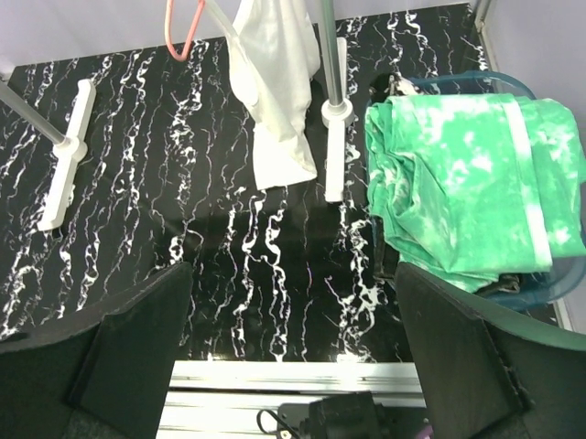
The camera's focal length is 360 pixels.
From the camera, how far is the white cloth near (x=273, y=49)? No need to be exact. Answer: approx. 0.49 metres
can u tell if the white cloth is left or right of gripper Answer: left
